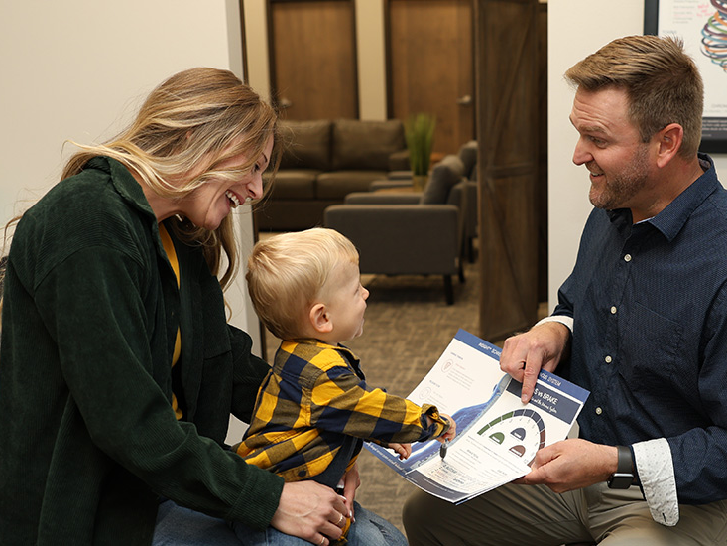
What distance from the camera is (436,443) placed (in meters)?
1.70

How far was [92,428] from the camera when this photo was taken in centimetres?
132

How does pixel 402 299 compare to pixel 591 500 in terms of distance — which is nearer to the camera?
pixel 591 500

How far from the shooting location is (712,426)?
153 cm

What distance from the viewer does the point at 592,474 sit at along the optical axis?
1507mm

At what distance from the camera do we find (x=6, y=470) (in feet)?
4.72

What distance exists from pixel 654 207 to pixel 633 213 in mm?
66

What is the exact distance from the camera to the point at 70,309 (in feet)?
4.23

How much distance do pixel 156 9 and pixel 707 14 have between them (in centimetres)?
176

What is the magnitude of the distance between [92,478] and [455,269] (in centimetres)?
441

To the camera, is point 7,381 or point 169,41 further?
point 169,41

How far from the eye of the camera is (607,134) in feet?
5.36

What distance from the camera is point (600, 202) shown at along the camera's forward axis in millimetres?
1712

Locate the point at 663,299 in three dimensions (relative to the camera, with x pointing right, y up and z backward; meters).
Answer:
(0.56, -0.05, -1.63)

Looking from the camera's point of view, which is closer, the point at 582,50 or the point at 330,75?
the point at 582,50

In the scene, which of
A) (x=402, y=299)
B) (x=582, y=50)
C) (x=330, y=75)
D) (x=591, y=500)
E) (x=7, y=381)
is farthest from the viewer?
(x=330, y=75)

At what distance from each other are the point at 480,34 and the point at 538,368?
3053 mm

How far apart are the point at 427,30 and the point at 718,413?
8562mm

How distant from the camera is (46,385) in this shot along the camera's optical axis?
4.53 feet

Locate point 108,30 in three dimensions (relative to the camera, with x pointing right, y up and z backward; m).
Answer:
(-0.84, 0.80, -3.01)

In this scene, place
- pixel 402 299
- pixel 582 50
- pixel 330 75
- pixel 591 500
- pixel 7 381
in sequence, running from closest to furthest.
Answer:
1. pixel 7 381
2. pixel 591 500
3. pixel 582 50
4. pixel 402 299
5. pixel 330 75

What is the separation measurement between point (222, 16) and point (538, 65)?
279 centimetres

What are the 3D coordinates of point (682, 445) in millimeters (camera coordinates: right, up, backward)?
(547, -295, -1495)
